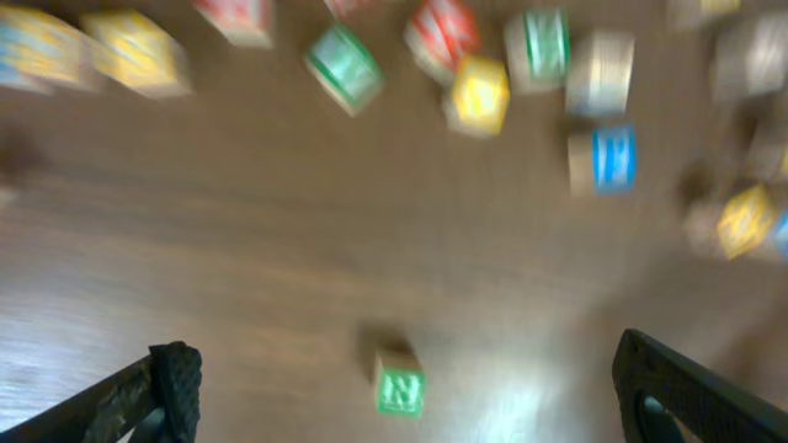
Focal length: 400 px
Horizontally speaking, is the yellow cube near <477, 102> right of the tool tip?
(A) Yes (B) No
A
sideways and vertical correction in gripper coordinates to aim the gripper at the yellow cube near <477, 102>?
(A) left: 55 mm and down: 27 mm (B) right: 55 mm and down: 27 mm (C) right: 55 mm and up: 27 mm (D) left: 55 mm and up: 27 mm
C
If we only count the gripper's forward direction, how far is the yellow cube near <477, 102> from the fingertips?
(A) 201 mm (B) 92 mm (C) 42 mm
A
